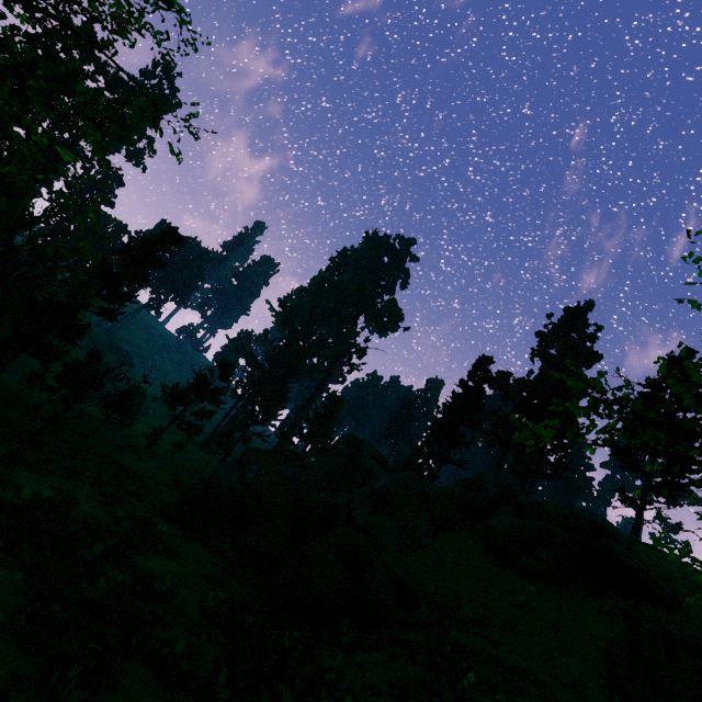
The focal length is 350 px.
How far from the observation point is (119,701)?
5438 mm

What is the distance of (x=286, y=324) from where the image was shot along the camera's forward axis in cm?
7931

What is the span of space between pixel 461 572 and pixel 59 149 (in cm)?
2451

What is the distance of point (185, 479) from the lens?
97.7ft

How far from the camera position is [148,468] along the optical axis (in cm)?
2689

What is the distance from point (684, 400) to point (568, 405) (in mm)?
2301

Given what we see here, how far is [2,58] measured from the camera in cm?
1045

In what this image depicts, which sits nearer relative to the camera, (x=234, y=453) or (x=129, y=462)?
(x=129, y=462)

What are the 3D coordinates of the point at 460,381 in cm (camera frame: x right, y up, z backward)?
(1221, -338, -3928)

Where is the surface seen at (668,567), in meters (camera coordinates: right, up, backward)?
(15.68, -10.69, -17.33)

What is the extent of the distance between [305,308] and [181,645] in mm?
66260

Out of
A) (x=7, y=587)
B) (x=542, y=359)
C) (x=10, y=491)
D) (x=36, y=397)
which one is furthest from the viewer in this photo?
(x=542, y=359)

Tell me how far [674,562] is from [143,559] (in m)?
24.6

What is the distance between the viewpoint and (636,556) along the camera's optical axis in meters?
17.9

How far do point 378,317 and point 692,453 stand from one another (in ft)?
214

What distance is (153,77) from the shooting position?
7050 centimetres

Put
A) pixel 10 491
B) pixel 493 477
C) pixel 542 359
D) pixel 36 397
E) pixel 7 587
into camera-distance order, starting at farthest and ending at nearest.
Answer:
pixel 542 359 → pixel 36 397 → pixel 493 477 → pixel 10 491 → pixel 7 587

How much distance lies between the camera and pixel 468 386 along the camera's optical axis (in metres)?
39.6

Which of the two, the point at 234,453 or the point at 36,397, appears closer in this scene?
the point at 36,397

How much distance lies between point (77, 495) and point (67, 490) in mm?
371

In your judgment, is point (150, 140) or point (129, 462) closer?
point (129, 462)

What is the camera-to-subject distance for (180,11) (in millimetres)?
11594

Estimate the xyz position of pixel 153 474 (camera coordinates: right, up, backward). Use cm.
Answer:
(-1423, -887, -2523)
